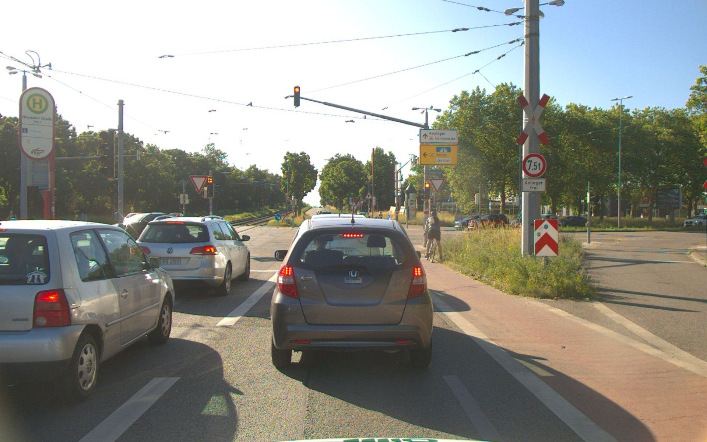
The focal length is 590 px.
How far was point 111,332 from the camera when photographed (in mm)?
5355

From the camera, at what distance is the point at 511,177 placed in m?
73.2

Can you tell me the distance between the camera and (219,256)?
1118 centimetres

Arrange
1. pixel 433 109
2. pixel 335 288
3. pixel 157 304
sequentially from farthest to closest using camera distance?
pixel 433 109 → pixel 157 304 → pixel 335 288

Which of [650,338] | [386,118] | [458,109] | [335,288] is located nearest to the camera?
[335,288]

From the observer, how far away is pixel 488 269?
49.5 ft

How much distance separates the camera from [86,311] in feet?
16.0

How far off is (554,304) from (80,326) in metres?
8.52

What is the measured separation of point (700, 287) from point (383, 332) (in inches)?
455

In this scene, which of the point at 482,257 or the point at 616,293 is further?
the point at 482,257

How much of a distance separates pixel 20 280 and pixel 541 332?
6334 millimetres

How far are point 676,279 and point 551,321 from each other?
8.49 m

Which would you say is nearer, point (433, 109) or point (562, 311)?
point (562, 311)

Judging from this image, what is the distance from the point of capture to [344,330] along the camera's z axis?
5694 mm

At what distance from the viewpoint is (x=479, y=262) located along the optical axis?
51.0 feet

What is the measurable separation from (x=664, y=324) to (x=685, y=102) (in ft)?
156

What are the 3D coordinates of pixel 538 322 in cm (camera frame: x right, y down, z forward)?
(275, 154, 913)

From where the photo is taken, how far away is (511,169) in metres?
74.0

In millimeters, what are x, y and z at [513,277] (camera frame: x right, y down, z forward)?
(3396, 1251, 13071)

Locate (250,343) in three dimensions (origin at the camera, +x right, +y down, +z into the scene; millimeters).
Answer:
(-1346, 1482, 7326)

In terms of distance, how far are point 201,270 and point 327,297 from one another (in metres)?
5.71

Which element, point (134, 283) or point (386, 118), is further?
point (386, 118)

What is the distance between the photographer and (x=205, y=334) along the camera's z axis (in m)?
7.78
